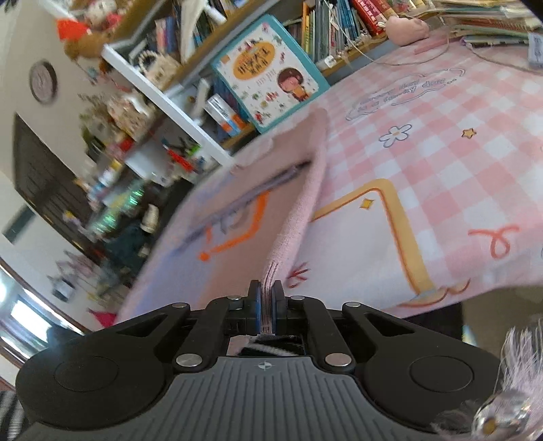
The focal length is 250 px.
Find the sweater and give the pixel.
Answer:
[299, 210]

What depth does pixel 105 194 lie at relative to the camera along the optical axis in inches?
46.29

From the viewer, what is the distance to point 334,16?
0.501 metres

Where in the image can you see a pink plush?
[407,29]

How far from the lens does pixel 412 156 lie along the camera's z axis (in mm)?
209

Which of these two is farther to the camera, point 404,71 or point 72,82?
point 72,82

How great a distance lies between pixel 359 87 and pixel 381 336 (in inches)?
19.94

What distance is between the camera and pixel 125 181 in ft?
4.288

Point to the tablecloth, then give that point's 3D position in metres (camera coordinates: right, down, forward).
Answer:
(441,152), at (0.163, -0.066, 0.182)

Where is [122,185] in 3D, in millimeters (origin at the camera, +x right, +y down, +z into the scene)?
(-805, -230, 1290)

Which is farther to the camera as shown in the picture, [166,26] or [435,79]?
[166,26]

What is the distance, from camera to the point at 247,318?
0.092 metres

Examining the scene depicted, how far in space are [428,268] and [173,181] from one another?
926mm

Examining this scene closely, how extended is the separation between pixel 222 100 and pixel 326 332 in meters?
0.804

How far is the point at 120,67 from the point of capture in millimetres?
613

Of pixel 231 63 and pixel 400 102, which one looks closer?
pixel 400 102

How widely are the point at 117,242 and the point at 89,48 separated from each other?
2.283ft

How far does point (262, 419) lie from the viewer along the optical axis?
0.038 m

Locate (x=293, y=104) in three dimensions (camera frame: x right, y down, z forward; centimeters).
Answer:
(8.4, -32.8, 62.9)

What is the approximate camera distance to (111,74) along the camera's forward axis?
31.79 inches
